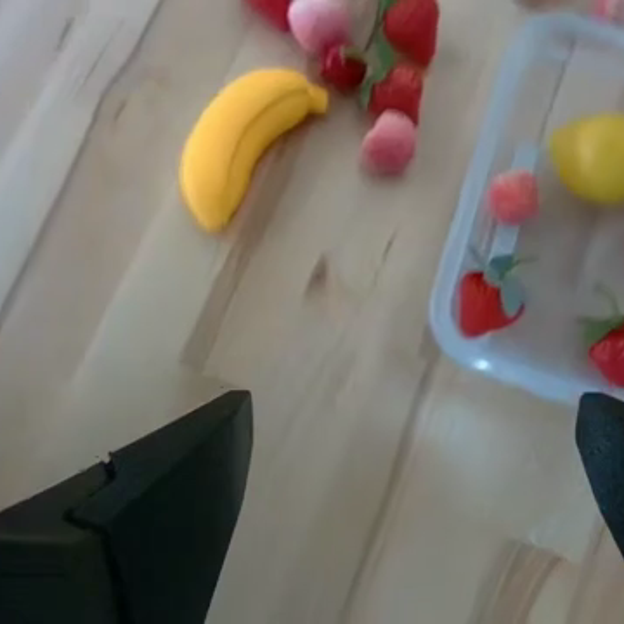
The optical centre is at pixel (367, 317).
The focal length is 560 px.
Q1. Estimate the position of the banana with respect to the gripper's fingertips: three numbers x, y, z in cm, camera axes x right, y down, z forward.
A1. -5.8, -13.0, 17.0

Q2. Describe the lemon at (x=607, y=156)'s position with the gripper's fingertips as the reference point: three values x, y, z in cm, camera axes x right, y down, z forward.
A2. 10.6, -9.7, 16.1

